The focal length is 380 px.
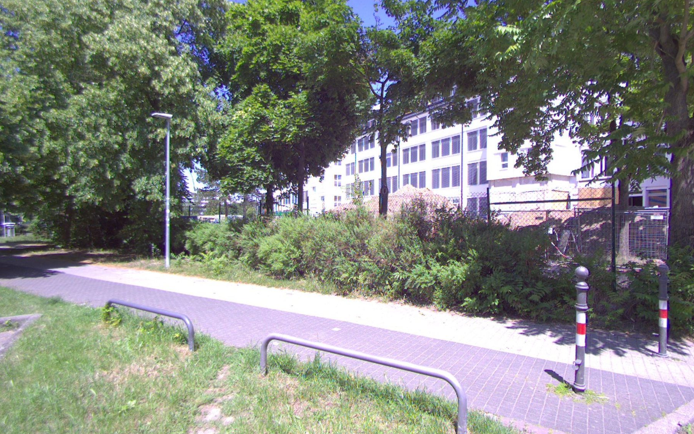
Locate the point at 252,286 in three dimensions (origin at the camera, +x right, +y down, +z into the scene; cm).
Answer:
(-209, 148, 835)

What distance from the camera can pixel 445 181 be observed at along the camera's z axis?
51.7 m

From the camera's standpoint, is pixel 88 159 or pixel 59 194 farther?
pixel 59 194

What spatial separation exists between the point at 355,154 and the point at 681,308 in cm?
6770

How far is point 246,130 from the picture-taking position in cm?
1108

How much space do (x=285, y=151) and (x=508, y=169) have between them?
29.4 metres

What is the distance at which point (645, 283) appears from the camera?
18.0 ft

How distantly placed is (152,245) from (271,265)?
8.28m

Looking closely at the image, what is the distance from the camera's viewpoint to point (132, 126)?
13.4 m

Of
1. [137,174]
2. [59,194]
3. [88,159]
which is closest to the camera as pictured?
[88,159]

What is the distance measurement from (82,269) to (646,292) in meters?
13.0

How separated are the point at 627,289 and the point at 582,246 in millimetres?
12142

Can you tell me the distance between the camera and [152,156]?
557 inches

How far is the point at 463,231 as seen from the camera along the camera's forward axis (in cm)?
660

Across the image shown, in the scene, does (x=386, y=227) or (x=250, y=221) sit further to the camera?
(x=250, y=221)

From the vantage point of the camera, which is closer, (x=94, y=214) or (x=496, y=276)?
(x=496, y=276)

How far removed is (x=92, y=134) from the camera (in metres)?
12.8

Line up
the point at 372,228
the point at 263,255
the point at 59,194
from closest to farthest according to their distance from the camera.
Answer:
the point at 372,228 → the point at 263,255 → the point at 59,194

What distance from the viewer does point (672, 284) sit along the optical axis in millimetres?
5304

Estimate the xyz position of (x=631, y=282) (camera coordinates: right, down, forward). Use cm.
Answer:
(426, 94, 561)

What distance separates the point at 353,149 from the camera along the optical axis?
71.9m

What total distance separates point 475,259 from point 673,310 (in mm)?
2643

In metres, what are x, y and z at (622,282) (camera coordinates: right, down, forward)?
(4.56, 1.05, 6.19)
